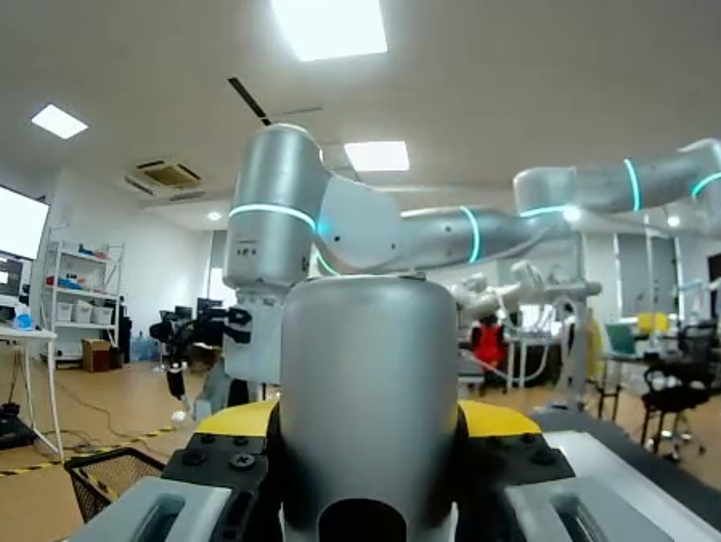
(1) What's the distance from my viewpoint to the point at x=130, y=47? Tell me briefly.
Solution: Depth: 154 centimetres.
(2) What's the distance from my viewpoint to the point at x=93, y=214? Tell me briefly.
Solution: Depth: 365 centimetres.
(3) What's the distance from my viewpoint to the point at x=529, y=153? Tell me briefly.
Solution: Depth: 303 centimetres.
(4) What's the distance from my viewpoint to the point at x=432, y=163? Tell me briefly.
Solution: Depth: 351 centimetres.
(5) What's the distance from my viewpoint to the point at x=517, y=71? Tell me briefly.
Solution: Depth: 191 centimetres.
